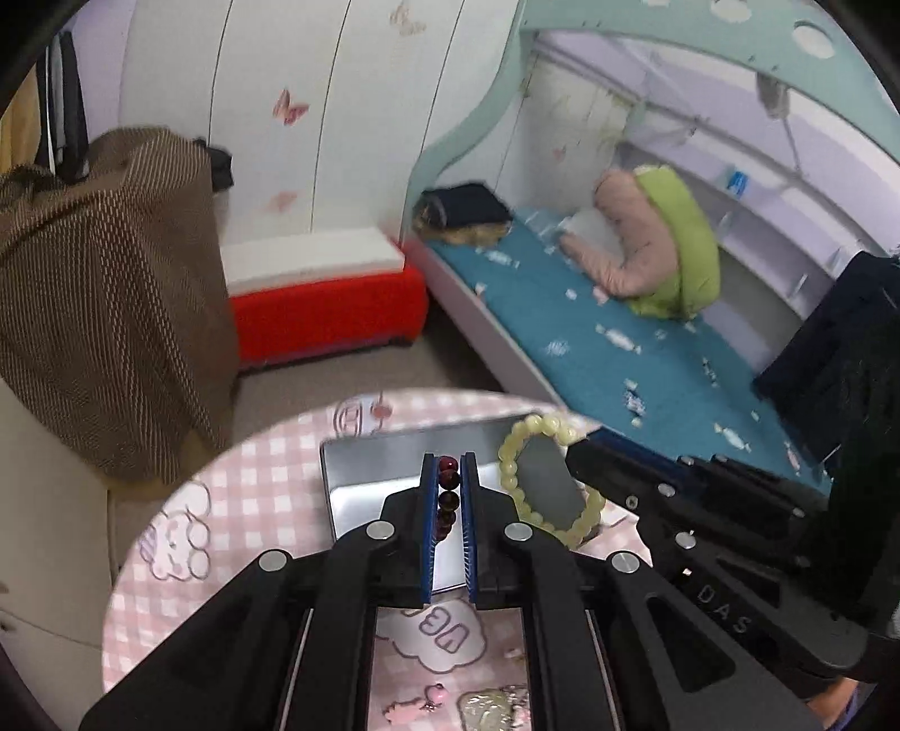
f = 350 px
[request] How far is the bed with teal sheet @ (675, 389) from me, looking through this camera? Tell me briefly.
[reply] Approximately 36.1 in.
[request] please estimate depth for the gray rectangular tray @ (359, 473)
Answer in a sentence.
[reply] The gray rectangular tray @ (359, 473) sits about 7.1 in away.
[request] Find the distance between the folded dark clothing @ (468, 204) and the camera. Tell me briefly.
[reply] Around 46.7 in.
